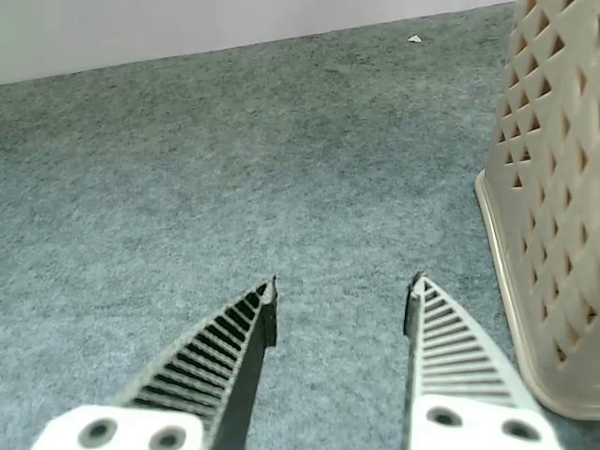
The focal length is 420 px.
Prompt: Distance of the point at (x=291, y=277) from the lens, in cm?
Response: 23.0 cm

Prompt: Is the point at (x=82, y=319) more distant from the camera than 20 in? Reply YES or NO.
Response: NO

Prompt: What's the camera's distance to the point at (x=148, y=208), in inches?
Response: 11.3 in

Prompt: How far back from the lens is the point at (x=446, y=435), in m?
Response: 0.065 m

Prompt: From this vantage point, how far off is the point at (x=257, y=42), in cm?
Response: 42.1 cm

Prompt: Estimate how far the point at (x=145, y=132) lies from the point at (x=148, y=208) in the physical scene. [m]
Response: 0.091 m

